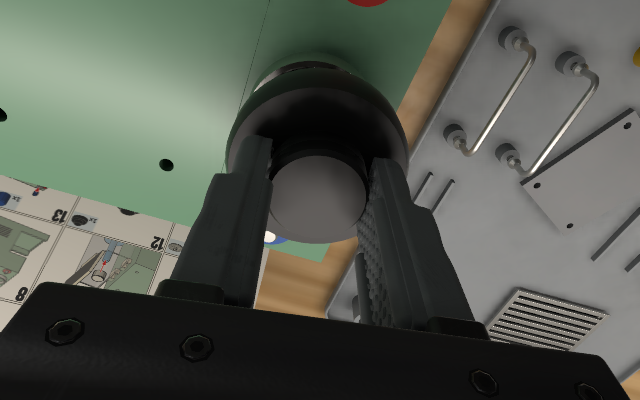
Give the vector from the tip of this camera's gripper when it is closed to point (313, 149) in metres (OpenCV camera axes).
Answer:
(-0.001, -0.009, -0.021)

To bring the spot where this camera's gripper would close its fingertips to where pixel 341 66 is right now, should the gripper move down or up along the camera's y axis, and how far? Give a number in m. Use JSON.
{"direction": "up", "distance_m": 0.049}

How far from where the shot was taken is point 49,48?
0.179 meters

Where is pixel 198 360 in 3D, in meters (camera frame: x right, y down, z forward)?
(-0.017, 0.022, 0.057)

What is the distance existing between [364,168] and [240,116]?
0.155 ft

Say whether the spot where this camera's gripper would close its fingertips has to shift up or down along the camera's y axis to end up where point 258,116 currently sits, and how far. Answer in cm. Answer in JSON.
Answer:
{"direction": "up", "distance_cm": 2.2}

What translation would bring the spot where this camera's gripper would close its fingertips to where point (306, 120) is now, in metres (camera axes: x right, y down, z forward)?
(-0.003, -0.020, -0.010)

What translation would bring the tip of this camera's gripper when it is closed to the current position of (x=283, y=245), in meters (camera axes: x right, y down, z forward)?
(-0.020, 0.033, 0.087)

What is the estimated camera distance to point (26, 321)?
2.25 inches

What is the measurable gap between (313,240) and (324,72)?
67 mm

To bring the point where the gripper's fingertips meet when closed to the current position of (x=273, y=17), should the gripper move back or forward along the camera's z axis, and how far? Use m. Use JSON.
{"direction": "forward", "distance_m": 0.020}

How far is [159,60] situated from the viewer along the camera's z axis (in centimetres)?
18.2

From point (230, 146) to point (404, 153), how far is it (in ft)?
0.206

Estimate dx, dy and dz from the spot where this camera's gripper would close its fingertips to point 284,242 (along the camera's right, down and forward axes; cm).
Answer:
(-1.9, 3.2, 8.6)

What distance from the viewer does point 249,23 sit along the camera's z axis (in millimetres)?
174

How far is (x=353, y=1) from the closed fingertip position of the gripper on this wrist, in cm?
7.7

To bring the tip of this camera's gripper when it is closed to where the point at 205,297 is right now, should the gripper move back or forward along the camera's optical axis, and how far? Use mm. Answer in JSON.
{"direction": "back", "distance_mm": 76}

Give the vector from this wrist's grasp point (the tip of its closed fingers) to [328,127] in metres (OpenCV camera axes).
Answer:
(0.004, -0.018, -0.009)

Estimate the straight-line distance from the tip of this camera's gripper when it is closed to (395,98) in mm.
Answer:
67

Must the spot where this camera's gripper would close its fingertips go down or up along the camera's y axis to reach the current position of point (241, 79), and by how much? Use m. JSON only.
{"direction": "up", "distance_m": 0.047}
